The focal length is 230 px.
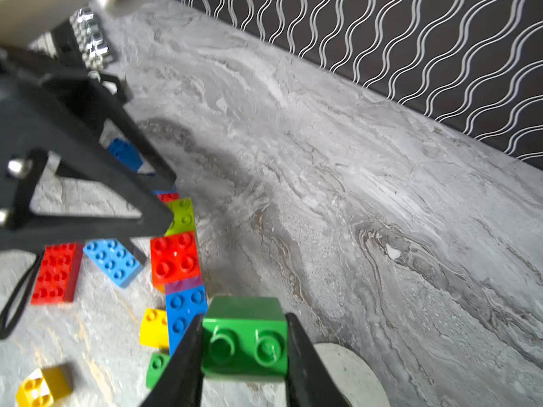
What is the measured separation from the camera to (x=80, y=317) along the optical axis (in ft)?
0.762

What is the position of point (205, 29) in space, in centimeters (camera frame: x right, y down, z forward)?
(-15.3, -37.5, 50.7)

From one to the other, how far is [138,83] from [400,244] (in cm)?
51.1

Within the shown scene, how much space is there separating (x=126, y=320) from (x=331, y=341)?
237mm

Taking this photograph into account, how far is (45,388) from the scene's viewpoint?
18.3 cm

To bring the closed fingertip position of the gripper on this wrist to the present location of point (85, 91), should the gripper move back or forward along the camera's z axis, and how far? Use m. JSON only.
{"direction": "forward", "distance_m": 0.037}

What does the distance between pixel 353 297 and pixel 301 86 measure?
37.8 centimetres

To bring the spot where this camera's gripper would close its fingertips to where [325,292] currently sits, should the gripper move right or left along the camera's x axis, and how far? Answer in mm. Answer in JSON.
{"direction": "right", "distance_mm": 78}

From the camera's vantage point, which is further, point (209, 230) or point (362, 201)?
point (362, 201)

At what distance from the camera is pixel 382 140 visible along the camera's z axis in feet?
1.471

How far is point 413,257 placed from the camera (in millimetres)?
352

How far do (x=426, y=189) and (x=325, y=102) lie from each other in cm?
22.9

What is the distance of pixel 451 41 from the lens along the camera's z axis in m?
0.437

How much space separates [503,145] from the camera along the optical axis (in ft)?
1.694

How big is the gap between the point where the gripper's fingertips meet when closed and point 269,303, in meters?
0.015

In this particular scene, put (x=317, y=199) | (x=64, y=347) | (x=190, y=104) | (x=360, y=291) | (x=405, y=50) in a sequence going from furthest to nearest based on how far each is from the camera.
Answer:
(x=405, y=50), (x=190, y=104), (x=317, y=199), (x=360, y=291), (x=64, y=347)

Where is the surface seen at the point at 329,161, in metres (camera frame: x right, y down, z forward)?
(0.096, -0.068, 0.402)

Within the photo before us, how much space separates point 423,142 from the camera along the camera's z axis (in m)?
0.465

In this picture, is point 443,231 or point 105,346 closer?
point 105,346

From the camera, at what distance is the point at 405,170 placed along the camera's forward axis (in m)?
0.425

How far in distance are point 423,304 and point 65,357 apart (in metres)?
0.424

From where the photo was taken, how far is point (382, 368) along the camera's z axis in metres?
0.280

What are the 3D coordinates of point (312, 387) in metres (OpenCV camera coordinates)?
(0.011, 0.046, 0.064)

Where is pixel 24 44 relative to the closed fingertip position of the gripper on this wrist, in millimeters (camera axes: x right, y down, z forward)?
(-113, -123, 3)

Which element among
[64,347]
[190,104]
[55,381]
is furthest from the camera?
[190,104]

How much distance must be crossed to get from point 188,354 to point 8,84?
0.334 feet

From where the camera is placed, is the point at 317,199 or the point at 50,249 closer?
the point at 50,249
